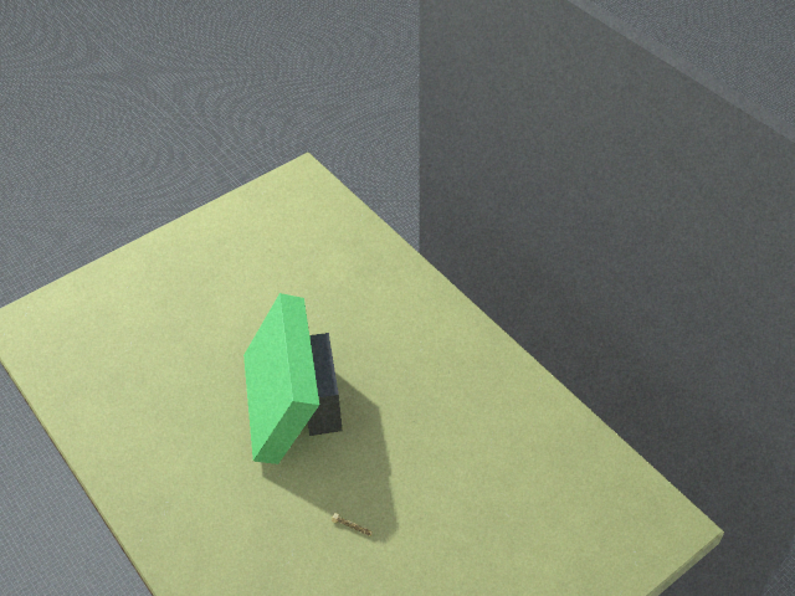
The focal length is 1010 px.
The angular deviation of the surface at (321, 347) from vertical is 90°.
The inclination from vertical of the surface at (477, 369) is 90°.
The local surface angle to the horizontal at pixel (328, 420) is 90°.
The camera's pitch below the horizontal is 49°.
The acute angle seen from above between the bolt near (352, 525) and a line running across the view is 26°.
